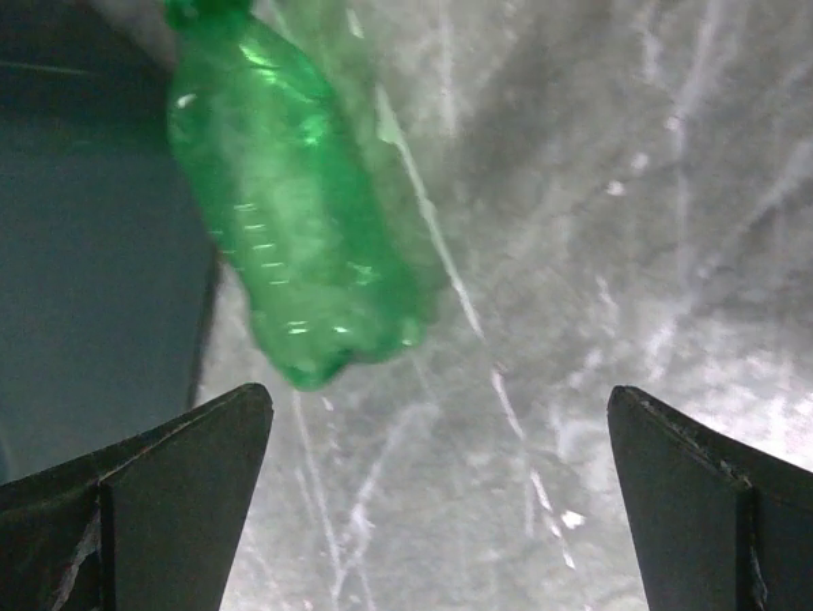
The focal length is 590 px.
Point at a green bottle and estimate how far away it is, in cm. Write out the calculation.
Location: (265, 150)
Opposite edges: (202, 212), (354, 145)
Apparent span = √((354 − 202)² + (212 − 145)²) = 166 px
Real span ≈ 6.0 cm
Distance = focal length × real span ÷ apparent span = 590 × 6.0 ÷ 166 = 21.3 cm
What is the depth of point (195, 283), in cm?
29.2
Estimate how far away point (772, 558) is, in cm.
7.1
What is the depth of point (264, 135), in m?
0.201
